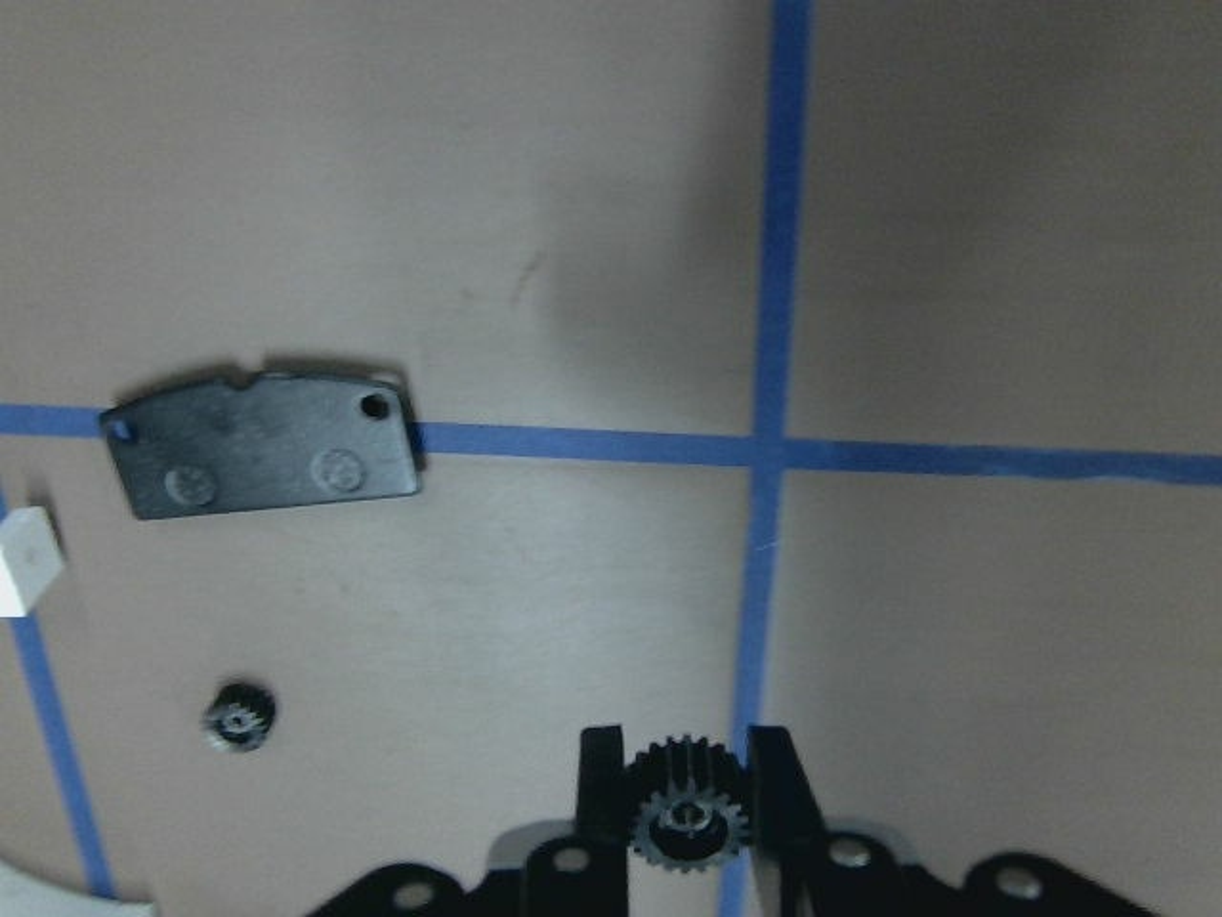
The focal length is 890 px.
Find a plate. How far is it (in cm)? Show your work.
Position in the image: (258, 444)
Opposite edges: (113, 457), (405, 428)
Span in the image = √((405 − 113)² + (457 − 428)²) = 293 px
Physical span ≈ 8.8 cm
Depth = focal length × physical span / span in the image = 890 × 8.8 / 293 = 26.7 cm
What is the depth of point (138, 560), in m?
0.284
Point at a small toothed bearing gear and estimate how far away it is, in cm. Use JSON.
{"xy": [684, 826], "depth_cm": 15.0}
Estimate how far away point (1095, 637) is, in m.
0.288
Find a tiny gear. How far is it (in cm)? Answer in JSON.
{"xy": [241, 715], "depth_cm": 29.6}
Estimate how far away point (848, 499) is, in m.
0.271
